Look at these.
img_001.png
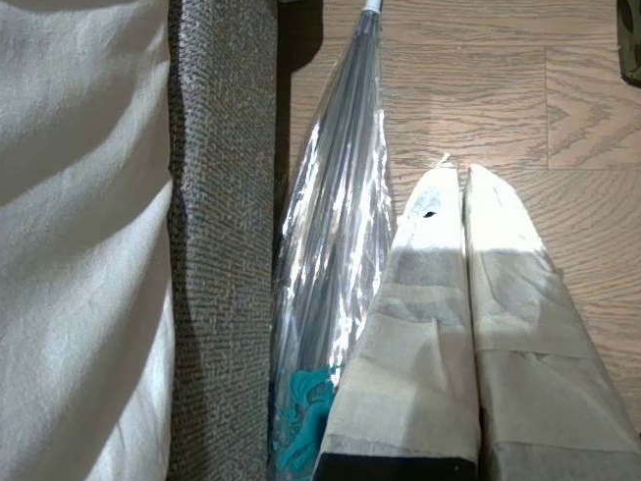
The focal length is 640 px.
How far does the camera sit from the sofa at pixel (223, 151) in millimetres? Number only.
395

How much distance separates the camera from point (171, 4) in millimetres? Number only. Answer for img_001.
352

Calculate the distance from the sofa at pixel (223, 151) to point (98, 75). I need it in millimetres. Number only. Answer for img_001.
141

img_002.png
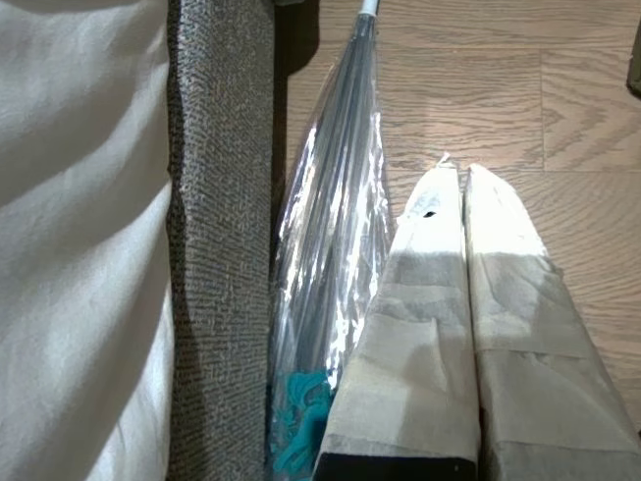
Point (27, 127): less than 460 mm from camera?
Yes

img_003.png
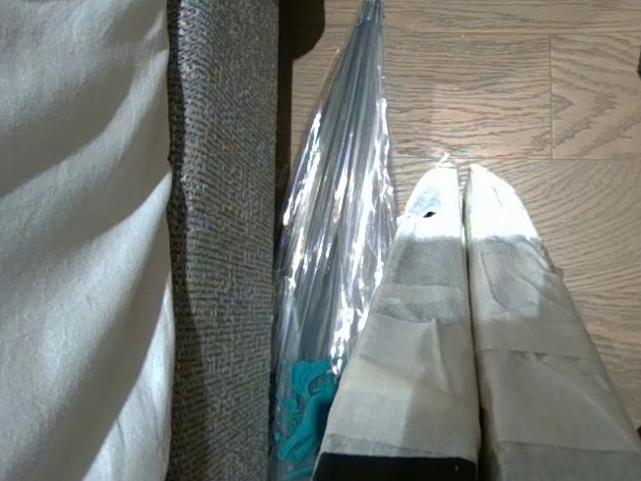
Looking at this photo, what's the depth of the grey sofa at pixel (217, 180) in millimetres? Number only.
381

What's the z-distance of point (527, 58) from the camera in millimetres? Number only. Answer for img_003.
631

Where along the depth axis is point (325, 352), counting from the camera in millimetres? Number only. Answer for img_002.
565

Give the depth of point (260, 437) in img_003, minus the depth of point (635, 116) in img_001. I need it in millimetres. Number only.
-126

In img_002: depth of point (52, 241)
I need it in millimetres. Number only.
231

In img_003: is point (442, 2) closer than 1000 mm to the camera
Yes

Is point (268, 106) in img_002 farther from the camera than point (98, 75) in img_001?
Yes

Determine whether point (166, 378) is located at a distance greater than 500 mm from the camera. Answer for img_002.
No

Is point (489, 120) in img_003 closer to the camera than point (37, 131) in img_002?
No

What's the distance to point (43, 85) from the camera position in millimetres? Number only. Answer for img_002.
221

